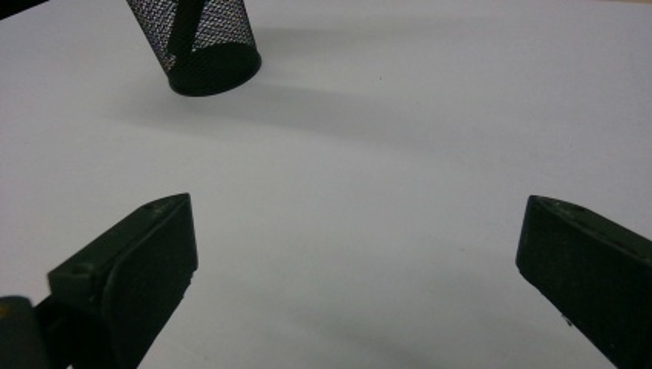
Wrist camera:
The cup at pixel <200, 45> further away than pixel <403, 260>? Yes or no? yes
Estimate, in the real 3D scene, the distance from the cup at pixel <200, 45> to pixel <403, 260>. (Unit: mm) approx. 208 mm
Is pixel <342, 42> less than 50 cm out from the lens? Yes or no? yes
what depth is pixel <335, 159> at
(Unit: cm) approx. 20.4 cm
